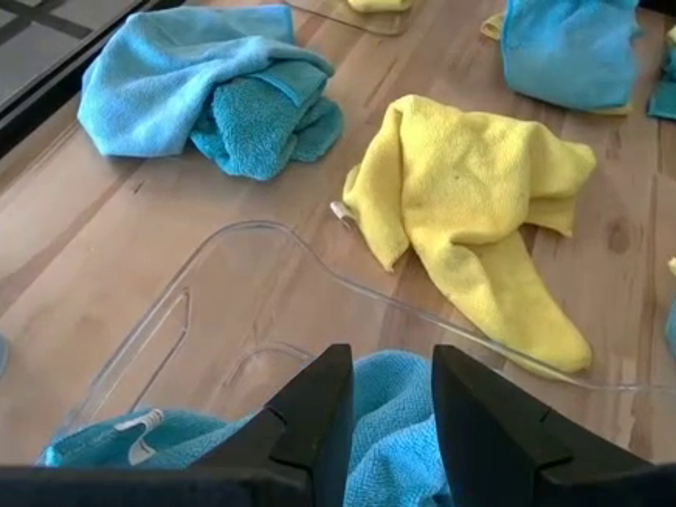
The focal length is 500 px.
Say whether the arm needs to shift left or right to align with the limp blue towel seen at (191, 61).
Left, I think.
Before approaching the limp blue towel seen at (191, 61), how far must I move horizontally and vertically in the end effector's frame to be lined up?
The gripper should go 5.5 inches to the left and 3.4 inches up.
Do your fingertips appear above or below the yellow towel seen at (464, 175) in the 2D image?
The fingertips appear below the yellow towel seen at (464, 175) in the 2D image.
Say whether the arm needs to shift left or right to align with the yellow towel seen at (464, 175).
Right, I think.
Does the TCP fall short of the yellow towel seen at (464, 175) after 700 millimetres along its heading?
No
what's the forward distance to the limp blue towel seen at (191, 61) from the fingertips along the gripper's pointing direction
13.4 inches.
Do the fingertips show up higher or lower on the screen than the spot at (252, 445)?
The fingertips are higher in the photo.
